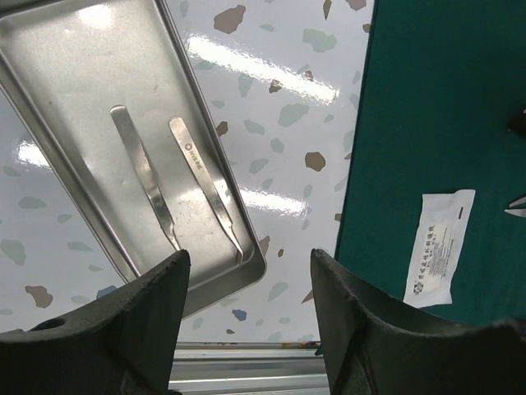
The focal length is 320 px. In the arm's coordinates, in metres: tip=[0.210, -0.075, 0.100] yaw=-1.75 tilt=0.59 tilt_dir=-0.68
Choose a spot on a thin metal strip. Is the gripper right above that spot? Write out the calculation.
Thin metal strip: at (179, 132)
Spot straight below the gripper: (216, 195)
Error right in the picture: about -0.022 m
Error up in the picture: about 0.045 m
Picture right, in the arm's axes = (cos(yaw), sin(yaw)) = (cos(-1.75), sin(-1.75)) = (-0.178, -0.984)
Picture up, in the arm's axes = (-sin(yaw), cos(yaw)) = (0.984, -0.178)
Move = error right * picture right + error up * picture up = -0.022 * (-0.178, -0.984) + 0.045 * (0.984, -0.178) = (0.048, 0.014) m
New position = tip + move = (0.210, -0.075) + (0.048, 0.014) = (0.258, -0.061) m
Length of the move = sqrt(0.048^2 + 0.014^2) = 0.050 m
Lined up (within 0.02 m)? 0.050 >= 0.02, so no
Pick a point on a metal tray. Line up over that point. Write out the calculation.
Metal tray: at (79, 58)
Spot straight below the gripper: (216, 195)
Error right in the picture: about -0.074 m
Error up in the picture: about 0.087 m
Picture right, in the arm's axes = (cos(yaw), sin(yaw)) = (cos(-1.75), sin(-1.75)) = (-0.178, -0.984)
Picture up, in the arm's axes = (-sin(yaw), cos(yaw)) = (0.984, -0.178)
Move = error right * picture right + error up * picture up = -0.074 * (-0.178, -0.984) + 0.087 * (0.984, -0.178) = (0.099, 0.057) m
New position = tip + move = (0.210, -0.075) + (0.099, 0.057) = (0.309, -0.018) m
Length of the move = sqrt(0.099^2 + 0.057^2) = 0.114 m
Already lined up (within 0.02 m)? 0.114 >= 0.02, so no
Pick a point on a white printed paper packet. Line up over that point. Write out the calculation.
White printed paper packet: at (439, 240)
Spot straight below the gripper: (216, 195)
Error right in the picture: about 0.219 m
Error up in the picture: about -0.066 m
Picture right, in the arm's axes = (cos(yaw), sin(yaw)) = (cos(-1.75), sin(-1.75)) = (-0.178, -0.984)
Picture up, in the arm's axes = (-sin(yaw), cos(yaw)) = (0.984, -0.178)
Move = error right * picture right + error up * picture up = 0.219 * (-0.178, -0.984) + (-0.066) * (0.984, -0.178) = (-0.104, -0.204) m
New position = tip + move = (0.210, -0.075) + (-0.104, -0.204) = (0.106, -0.279) m
Length of the move = sqrt((-0.104)^2 + (-0.204)^2) = 0.229 m
Already lined up (within 0.02 m)? 0.229 >= 0.02, so no
